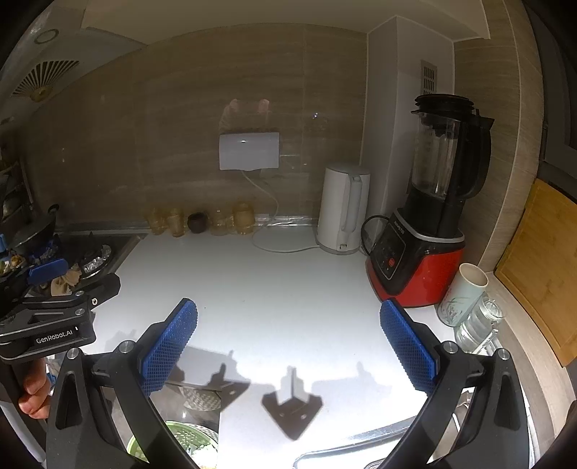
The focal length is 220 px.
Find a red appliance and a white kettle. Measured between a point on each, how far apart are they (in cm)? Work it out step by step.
Red appliance: pixel (413, 261), depth ≈ 40.9 cm
White kettle: pixel (345, 188), depth ≈ 55.0 cm
Difference across the image ≈ 21.0 cm
Depth difference = 55.0 - 40.9 = 14.1 cm
Distance = sqrt(difference across the image^2 + depth difference^2) = sqrt(21.0^2 + 14.1^2) = 25.3 cm
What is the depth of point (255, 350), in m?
0.379
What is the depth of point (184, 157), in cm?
66.3
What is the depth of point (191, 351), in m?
0.362
